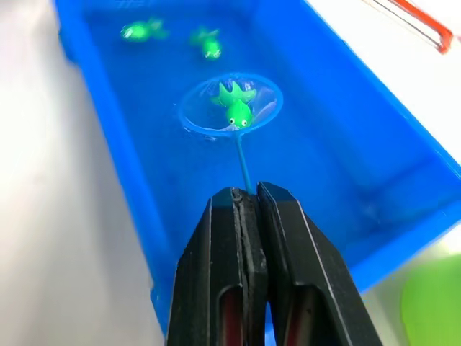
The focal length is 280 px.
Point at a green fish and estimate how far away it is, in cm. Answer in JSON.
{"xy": [138, 32], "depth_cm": 23.7}
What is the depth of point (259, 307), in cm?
6.2
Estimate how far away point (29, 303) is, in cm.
15.5
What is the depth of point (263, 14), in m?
0.27
